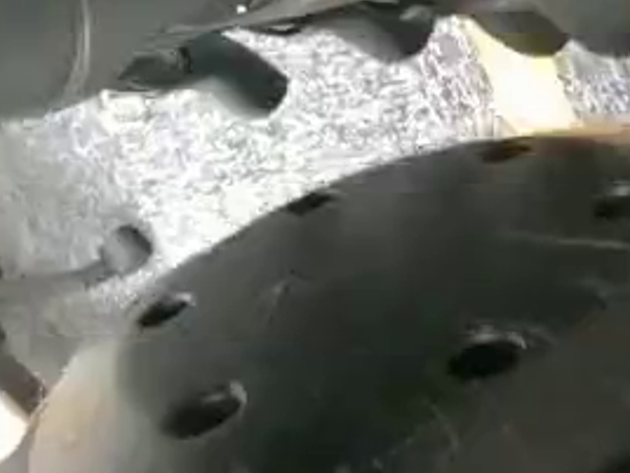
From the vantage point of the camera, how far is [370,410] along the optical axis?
102 mm

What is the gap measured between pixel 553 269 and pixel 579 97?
472mm

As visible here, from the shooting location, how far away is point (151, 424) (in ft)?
0.376

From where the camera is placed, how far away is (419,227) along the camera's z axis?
5.13 inches

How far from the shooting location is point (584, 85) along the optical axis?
556mm

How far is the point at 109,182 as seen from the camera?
0.782 meters

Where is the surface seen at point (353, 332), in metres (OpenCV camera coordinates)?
(0.005, 0.011, 0.114)

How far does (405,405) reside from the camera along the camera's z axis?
101 millimetres

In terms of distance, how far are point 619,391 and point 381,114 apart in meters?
0.547

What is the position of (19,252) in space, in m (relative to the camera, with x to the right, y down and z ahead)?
(-0.242, 0.014, 0.866)

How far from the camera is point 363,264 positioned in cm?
12.6

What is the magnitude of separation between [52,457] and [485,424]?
0.054 meters

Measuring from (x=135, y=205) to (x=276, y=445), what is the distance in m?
0.688

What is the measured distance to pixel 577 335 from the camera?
0.101 metres

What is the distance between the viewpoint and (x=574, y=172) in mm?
129

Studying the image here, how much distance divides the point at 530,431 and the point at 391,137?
1.804ft

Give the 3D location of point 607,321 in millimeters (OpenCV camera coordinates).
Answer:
(30, 9, 101)
